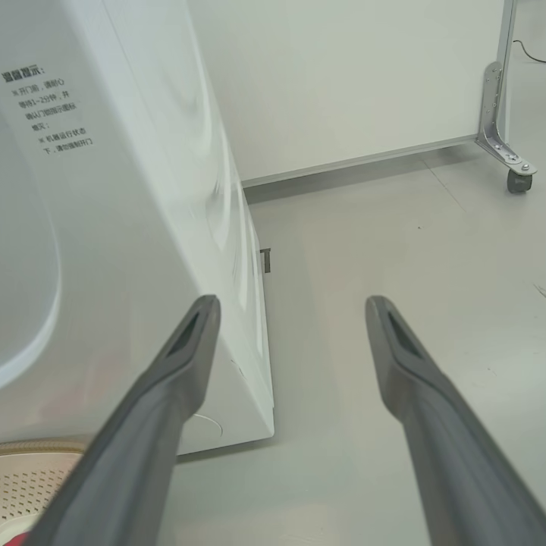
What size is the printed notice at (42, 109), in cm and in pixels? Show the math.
Physical size ≈ 3.1 cm
Edge pixels: (22, 119), (74, 96)
Size in the image = sqrt((74 - 22)^2 + (119 - 96)^2) = 57 px
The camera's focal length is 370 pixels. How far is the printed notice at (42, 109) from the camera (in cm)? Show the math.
Depth = focal length * physical size / size in the image = 370 * 3.1 / 57 = 20.1 cm
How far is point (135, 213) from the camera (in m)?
0.235
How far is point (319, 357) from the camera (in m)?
0.564
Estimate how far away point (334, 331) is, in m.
0.597
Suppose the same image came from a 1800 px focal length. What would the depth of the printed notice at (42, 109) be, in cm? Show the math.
Depth = focal length * physical size / size in the image = 1800 * 3.1 / 57 = 97.9 cm
